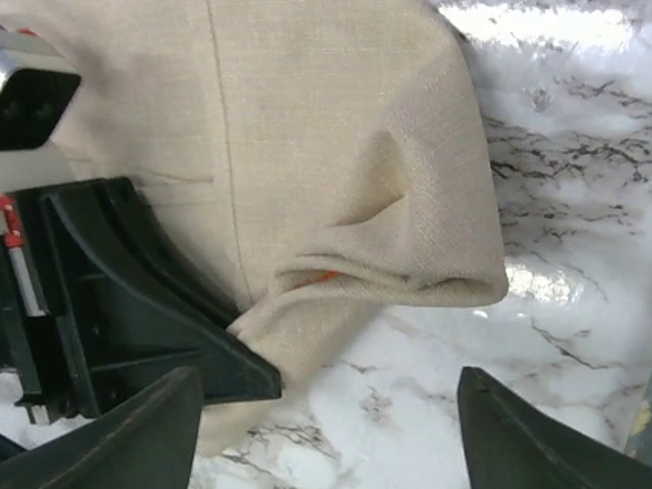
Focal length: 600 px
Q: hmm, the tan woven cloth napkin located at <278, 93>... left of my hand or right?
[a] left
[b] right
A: a
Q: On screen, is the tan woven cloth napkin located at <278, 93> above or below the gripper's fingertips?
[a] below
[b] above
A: b
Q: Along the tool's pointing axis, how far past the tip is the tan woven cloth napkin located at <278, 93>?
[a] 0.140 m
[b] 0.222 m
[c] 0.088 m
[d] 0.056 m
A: a
